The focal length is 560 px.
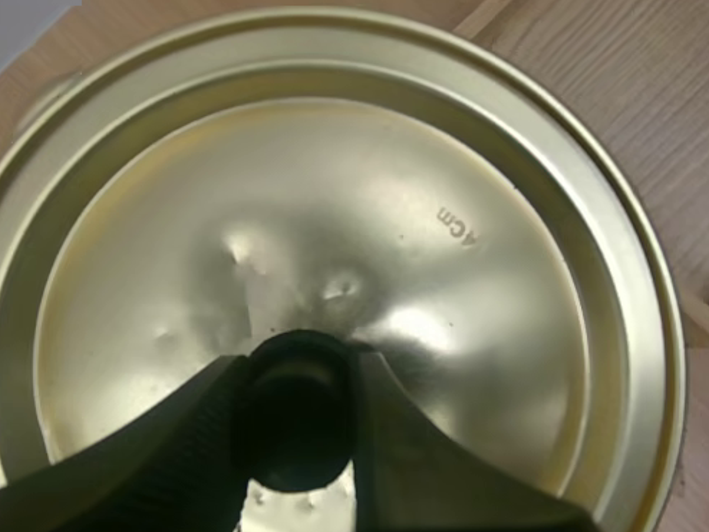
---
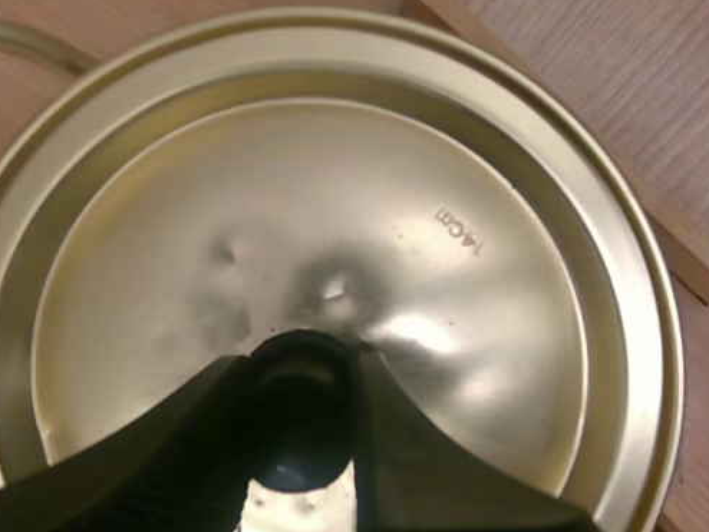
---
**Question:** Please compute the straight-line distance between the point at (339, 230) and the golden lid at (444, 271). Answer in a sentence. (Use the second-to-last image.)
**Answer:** That's roughly 29 mm.

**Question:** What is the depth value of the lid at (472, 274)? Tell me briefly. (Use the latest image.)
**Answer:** About 141 mm.

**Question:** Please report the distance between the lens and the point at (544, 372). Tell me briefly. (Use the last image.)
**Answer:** Estimated at 141 mm.

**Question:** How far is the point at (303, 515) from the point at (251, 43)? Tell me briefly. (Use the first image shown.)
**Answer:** Somewhere around 117 mm.

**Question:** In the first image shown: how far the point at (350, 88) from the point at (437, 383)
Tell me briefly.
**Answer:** Best guess: 77 mm.

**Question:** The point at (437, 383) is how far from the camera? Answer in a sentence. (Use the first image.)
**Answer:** I'd say 143 mm.

